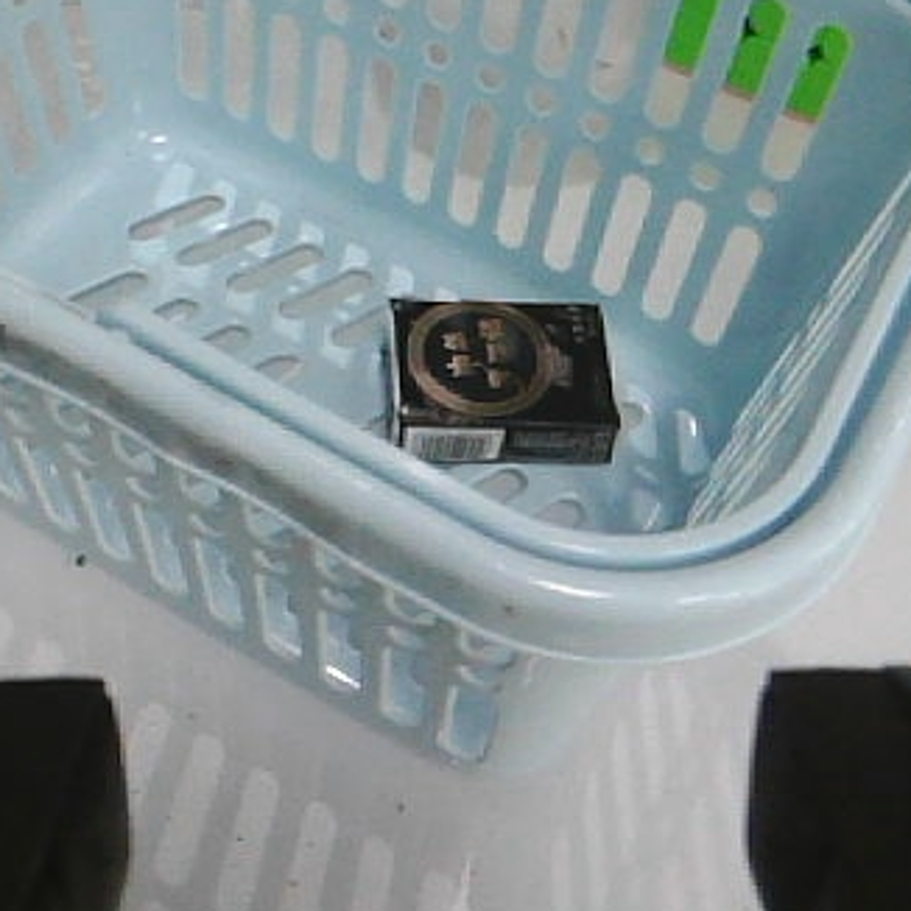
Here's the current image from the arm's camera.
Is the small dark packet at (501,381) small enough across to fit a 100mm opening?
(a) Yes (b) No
a

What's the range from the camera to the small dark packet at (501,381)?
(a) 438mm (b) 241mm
a

